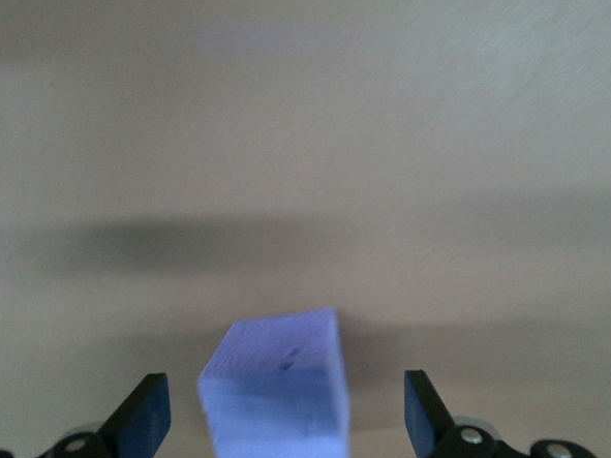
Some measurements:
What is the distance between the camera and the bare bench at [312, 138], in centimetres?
20.5 centimetres.

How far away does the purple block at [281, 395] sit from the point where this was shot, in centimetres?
15.9 centimetres.

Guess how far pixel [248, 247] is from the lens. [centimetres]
22.0 centimetres.

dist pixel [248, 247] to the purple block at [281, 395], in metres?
0.085 metres.

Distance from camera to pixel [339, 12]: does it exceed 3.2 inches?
Yes.

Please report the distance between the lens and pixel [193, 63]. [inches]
7.8 inches.

